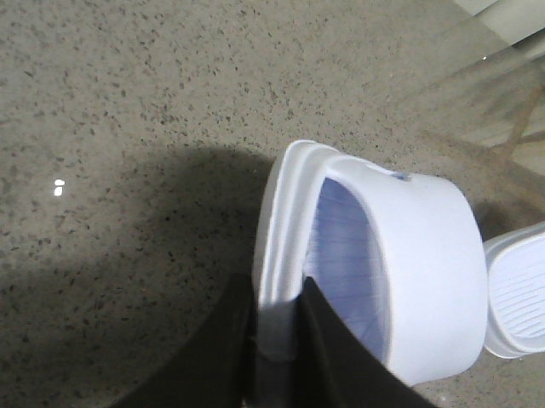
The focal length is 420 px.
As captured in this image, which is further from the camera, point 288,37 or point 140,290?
point 288,37

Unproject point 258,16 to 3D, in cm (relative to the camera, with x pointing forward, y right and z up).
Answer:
(26.7, -0.9, 10.8)

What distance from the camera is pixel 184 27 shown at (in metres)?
0.221

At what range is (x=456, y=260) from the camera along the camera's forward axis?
145 mm

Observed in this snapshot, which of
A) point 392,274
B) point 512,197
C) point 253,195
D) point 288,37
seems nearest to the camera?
point 392,274

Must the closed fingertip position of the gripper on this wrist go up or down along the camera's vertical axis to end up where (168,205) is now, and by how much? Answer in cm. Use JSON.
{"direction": "up", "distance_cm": 2.5}

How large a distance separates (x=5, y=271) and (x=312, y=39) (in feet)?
0.798

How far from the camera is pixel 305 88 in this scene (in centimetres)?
28.1

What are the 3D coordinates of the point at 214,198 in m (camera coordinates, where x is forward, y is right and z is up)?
(0.202, -0.029, -0.005)

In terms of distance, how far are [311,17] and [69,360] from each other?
26.7cm

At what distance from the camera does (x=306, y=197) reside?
116mm

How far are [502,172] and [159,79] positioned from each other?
459 millimetres

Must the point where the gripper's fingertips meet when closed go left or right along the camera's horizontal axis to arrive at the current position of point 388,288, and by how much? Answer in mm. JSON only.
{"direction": "right", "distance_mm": 35}

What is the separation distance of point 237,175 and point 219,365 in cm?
15.0

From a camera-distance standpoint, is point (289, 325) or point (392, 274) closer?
point (289, 325)

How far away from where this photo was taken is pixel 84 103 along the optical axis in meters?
0.172

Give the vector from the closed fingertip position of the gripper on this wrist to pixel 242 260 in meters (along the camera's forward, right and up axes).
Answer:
(0.087, -0.015, -0.003)

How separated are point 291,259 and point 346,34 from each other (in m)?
0.283

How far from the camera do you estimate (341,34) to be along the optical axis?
1.099ft

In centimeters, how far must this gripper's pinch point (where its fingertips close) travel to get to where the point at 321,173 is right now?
4.3

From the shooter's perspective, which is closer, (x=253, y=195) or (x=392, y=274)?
(x=392, y=274)

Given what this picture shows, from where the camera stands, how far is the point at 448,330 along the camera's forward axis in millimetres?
138

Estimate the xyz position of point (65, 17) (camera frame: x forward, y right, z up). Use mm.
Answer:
(177, -86, 71)

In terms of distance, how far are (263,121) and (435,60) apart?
0.999 ft

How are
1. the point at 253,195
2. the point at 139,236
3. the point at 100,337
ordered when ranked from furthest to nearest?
the point at 253,195 > the point at 139,236 > the point at 100,337

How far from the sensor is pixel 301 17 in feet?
0.990

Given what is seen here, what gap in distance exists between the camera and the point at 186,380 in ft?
0.217
